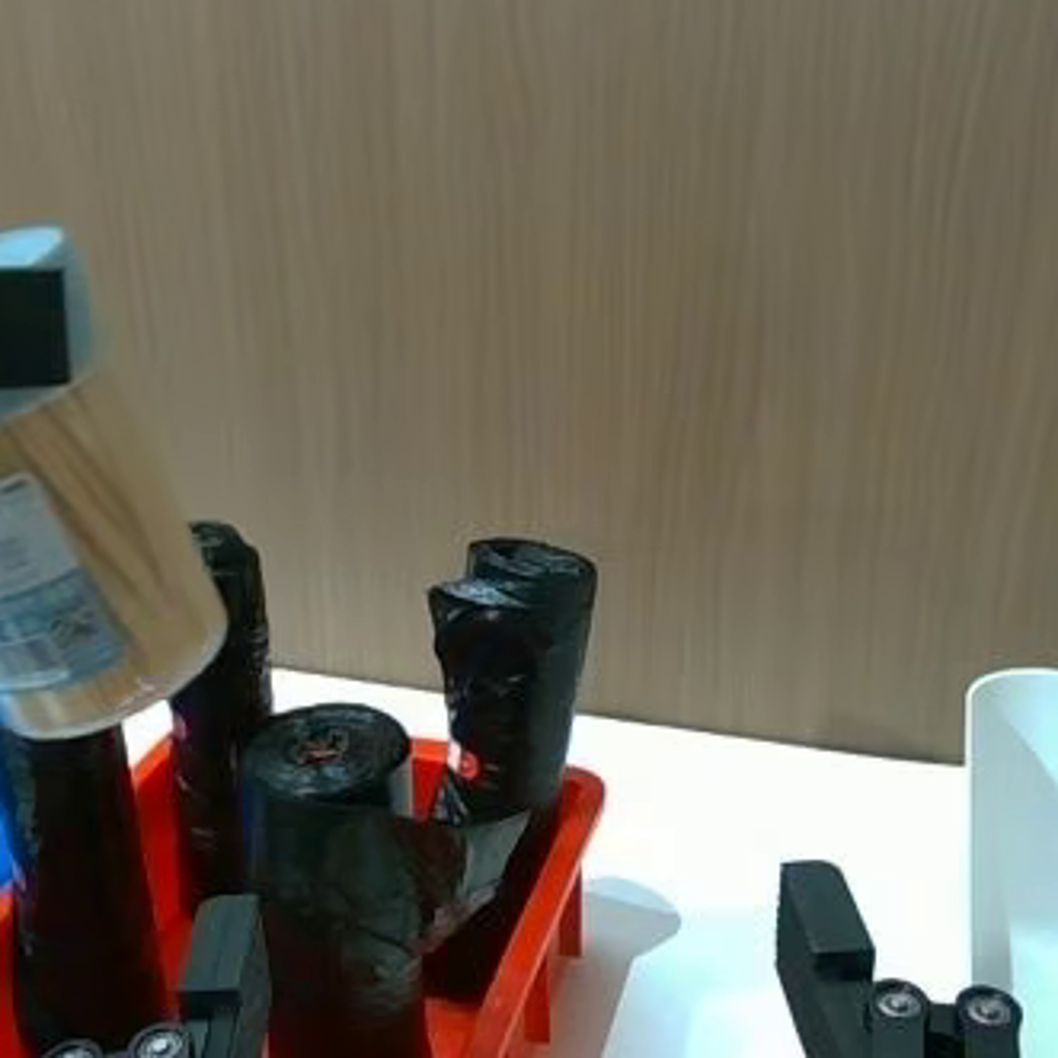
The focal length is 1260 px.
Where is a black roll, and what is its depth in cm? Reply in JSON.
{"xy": [91, 982], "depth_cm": 39.0}
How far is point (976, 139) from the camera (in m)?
0.51
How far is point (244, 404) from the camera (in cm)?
66.0
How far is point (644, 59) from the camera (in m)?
0.54
